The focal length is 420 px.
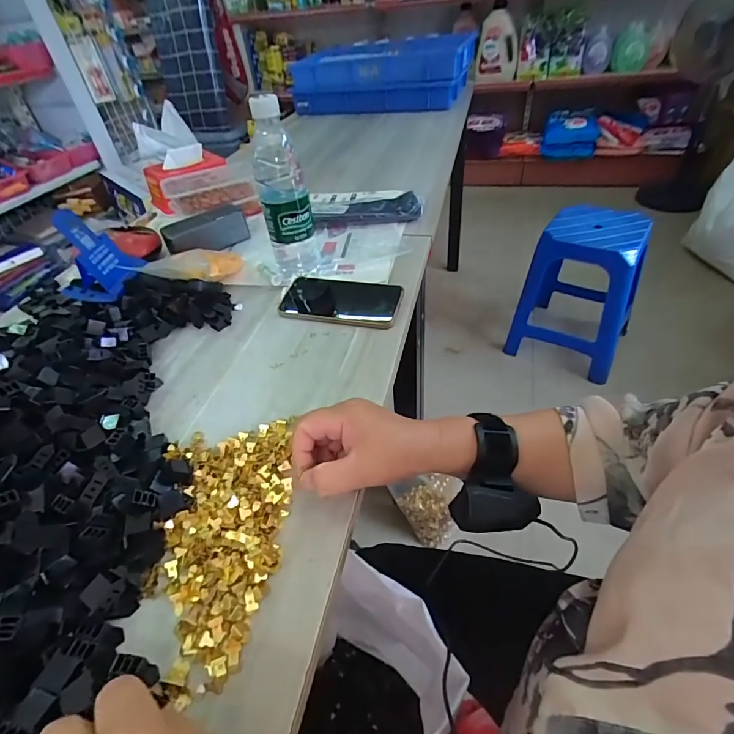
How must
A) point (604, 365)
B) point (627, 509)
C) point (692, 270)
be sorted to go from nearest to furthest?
1. point (627, 509)
2. point (604, 365)
3. point (692, 270)

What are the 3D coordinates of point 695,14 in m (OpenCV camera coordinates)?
(1.111, -1.192, 1.416)

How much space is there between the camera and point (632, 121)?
1982 mm

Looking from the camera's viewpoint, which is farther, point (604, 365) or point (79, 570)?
point (604, 365)

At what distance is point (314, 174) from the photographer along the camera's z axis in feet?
3.926

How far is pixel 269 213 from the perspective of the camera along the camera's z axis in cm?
53.6

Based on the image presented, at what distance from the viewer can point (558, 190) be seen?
2.205 metres

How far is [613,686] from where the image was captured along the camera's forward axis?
215mm

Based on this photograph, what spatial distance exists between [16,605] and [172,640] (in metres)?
0.101

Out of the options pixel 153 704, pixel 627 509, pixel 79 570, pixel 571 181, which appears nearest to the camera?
pixel 153 704

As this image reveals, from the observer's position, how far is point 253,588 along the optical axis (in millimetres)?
303

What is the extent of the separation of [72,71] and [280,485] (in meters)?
2.268

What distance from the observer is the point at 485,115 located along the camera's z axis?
6.813 ft

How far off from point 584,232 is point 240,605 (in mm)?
1248

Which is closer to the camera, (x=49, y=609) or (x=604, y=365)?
(x=49, y=609)

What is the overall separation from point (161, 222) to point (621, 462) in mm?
826

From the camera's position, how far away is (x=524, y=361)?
56.64 inches

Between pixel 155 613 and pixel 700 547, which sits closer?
pixel 700 547

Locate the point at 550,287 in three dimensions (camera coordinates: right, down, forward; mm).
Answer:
(705, -305, 1610)

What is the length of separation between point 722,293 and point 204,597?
1.977 metres

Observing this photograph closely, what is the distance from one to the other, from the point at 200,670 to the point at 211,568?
0.062 meters

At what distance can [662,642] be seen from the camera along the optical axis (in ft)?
0.661

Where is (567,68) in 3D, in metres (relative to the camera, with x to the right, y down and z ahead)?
(0.857, -1.278, 1.789)
